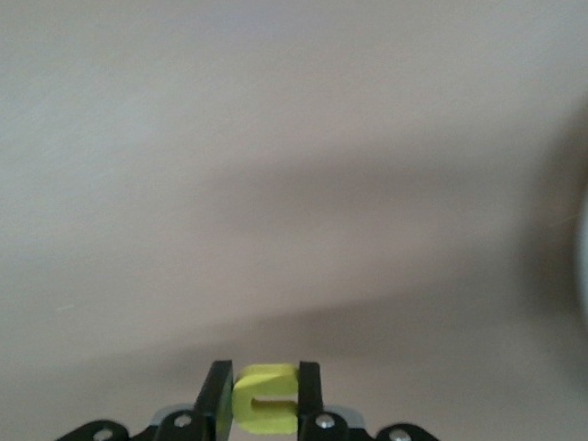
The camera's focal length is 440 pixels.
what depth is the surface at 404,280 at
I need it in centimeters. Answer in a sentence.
Measured from the camera, the surface at 404,280 is 21 cm away.
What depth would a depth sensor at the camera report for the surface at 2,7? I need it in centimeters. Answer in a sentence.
Along the camera's viewing axis, the surface at 2,7 is 19 cm out.
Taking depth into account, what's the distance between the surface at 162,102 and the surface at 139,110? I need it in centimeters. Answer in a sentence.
The distance from the surface at 162,102 to the surface at 139,110 is 1 cm.
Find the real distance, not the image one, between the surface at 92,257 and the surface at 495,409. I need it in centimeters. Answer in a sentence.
The distance of the surface at 92,257 from the surface at 495,409 is about 21 cm.
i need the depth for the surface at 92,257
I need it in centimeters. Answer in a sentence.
Relative to the camera, the surface at 92,257 sits at a depth of 20 cm.
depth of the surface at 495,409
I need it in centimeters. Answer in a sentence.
Relative to the camera, the surface at 495,409 sits at a depth of 22 cm.
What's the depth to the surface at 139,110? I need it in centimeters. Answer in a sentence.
The scene depth at the surface at 139,110 is 19 cm.
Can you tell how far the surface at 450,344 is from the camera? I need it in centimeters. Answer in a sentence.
Looking through the camera, the surface at 450,344 is about 21 cm away.
